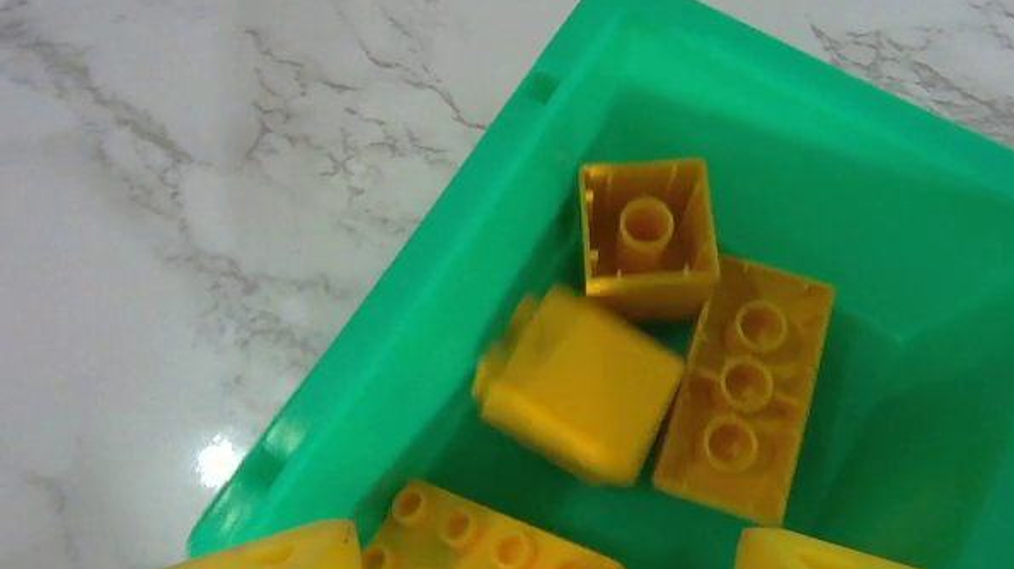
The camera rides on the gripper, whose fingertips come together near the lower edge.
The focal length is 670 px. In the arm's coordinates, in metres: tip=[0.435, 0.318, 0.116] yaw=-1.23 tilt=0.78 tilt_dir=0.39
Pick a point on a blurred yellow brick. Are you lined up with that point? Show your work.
Blurred yellow brick: pixel (578, 380)
Spot straight below the gripper: (561, 555)
Gap right in the image ≈ 0.004 m
Gap up in the image ≈ 0.040 m
Image right, in the arm's axes = (cos(yaw), sin(yaw)) = (cos(-1.23), sin(-1.23)) = (0.334, -0.942)
Image up, in the arm's axes = (-sin(yaw), cos(yaw)) = (0.942, 0.334)
Move = gap right × image right + gap up × image up = 0.004 × (0.334, -0.942) + 0.040 × (0.942, 0.334) = (0.039, 0.010) m
Goal = tip + move = (0.435, 0.318) + (0.039, 0.010) = (0.474, 0.328) m
Length of the move = √(0.039² + 0.010²) = 0.040 m
Lined up (within 0.02 m)? 0.040 ≥ 0.02, so no
